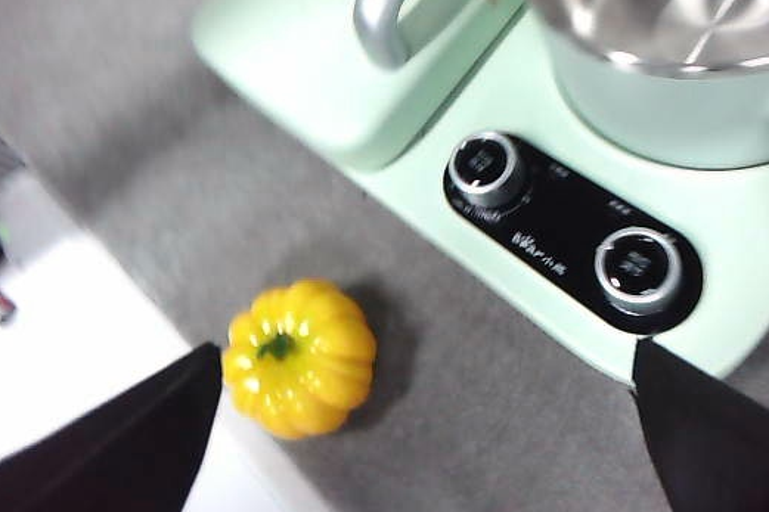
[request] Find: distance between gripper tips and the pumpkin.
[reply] 22.7 cm.
